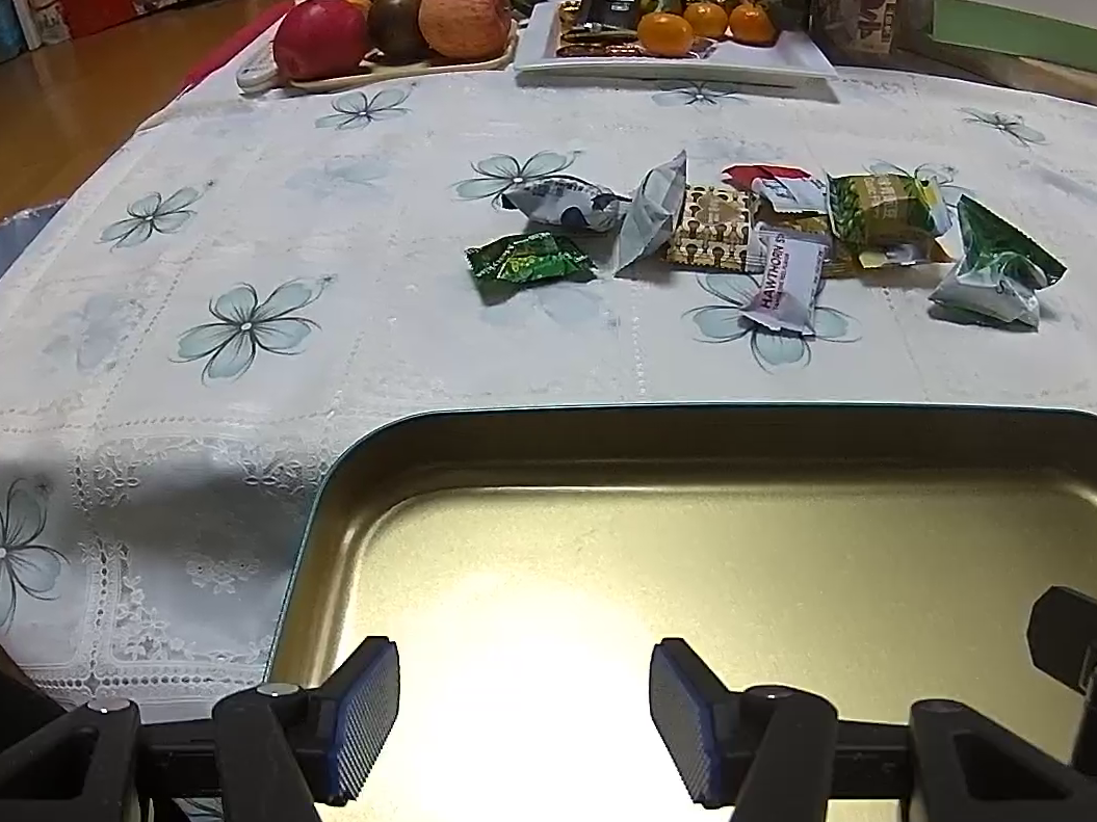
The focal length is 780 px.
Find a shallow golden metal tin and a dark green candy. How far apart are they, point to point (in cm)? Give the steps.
Shallow golden metal tin: at (729, 431), depth ≈ 26.4 cm
Dark green candy: at (527, 261), depth ≈ 36.3 cm
Offset across the image ≈ 11.2 cm
Depth offset = 36.3 - 26.4 = 9.9 cm
Distance = sqrt(offset across the image^2 + depth offset^2) = sqrt(11.2^2 + 9.9^2) = 14.9 cm
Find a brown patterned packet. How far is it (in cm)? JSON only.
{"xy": [713, 230], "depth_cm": 36.5}
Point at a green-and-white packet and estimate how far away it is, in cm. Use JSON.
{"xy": [990, 270], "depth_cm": 32.6}
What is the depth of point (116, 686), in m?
0.313
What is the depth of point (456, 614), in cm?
24.9
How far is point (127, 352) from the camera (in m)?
0.367
